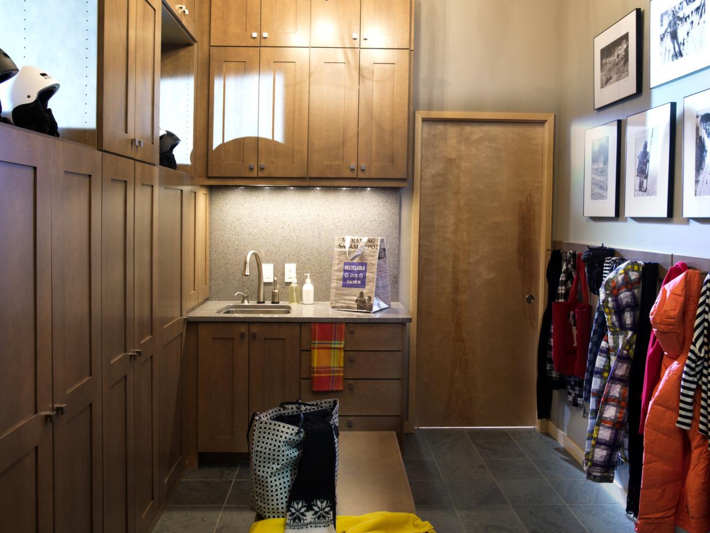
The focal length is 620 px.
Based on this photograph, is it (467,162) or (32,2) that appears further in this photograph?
(467,162)

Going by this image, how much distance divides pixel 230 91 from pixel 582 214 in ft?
7.56

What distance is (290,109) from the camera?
12.7 feet

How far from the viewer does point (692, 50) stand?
2691 millimetres

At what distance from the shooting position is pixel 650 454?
2.56 m

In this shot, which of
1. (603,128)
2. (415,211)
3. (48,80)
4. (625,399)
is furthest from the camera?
(415,211)

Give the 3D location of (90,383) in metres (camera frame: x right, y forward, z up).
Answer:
(-0.94, 2.22, -0.42)

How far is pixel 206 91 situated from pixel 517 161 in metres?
2.13

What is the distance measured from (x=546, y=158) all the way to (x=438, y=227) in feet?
2.92

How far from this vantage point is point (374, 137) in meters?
3.92

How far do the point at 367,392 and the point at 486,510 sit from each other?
3.11 feet

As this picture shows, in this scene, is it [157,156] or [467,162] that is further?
[467,162]

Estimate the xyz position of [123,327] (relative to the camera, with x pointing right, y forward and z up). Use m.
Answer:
(-0.96, 2.58, -0.25)

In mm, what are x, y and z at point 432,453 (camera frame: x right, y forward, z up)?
(496, 3988, -1195)

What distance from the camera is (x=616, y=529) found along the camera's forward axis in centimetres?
303

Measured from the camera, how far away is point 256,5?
12.7 feet

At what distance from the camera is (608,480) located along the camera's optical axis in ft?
9.90

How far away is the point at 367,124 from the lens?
3.92 m

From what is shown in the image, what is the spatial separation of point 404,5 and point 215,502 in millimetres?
3107

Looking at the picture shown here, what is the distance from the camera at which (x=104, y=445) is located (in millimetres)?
2367

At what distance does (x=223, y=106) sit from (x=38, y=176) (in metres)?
2.17

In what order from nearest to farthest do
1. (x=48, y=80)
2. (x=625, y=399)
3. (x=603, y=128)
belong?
(x=48, y=80)
(x=625, y=399)
(x=603, y=128)
